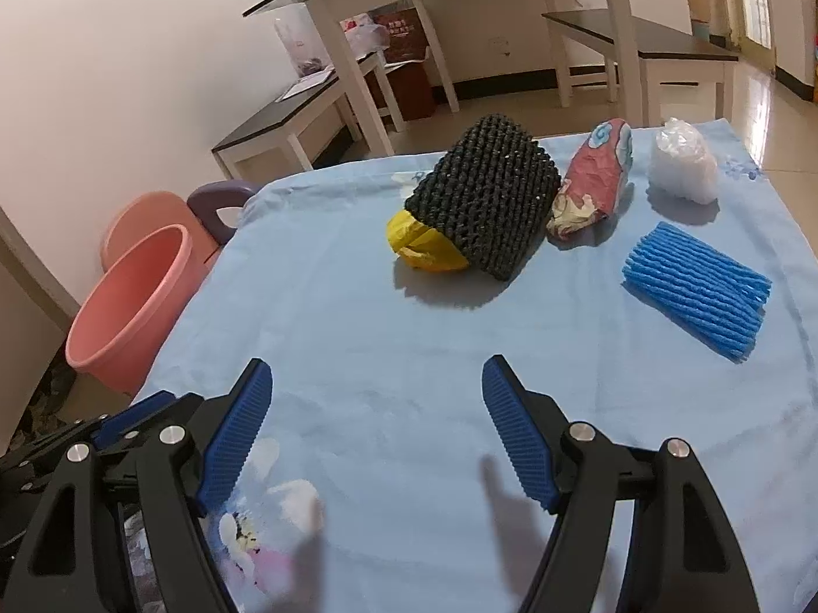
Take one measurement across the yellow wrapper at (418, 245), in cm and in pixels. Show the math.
Real size ~ 5.5 cm
Edges: (387, 225), (458, 271)
Size in pixels = sqrt((458 - 387)**2 + (271 - 225)**2) = 85 px
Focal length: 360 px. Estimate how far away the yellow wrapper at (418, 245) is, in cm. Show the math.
Depth = focal length * real size / size in pixels = 360 * 5.5 / 85 = 23.3 cm
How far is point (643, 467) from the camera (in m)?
0.06
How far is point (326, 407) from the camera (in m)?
0.19
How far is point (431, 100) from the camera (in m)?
1.70
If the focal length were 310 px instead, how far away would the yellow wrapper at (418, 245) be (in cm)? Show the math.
Depth = focal length * real size / size in pixels = 310 * 5.5 / 85 = 20.1 cm
